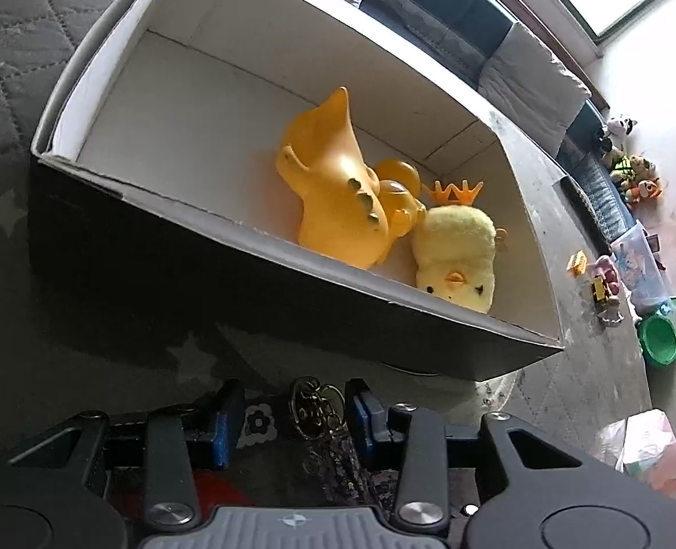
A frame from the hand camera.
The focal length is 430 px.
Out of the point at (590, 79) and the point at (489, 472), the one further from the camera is the point at (590, 79).
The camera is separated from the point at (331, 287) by 6 inches.
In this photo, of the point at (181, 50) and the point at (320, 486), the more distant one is the point at (181, 50).
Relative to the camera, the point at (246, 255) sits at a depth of 5 inches.
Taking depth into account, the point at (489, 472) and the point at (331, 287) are 3 inches apart.
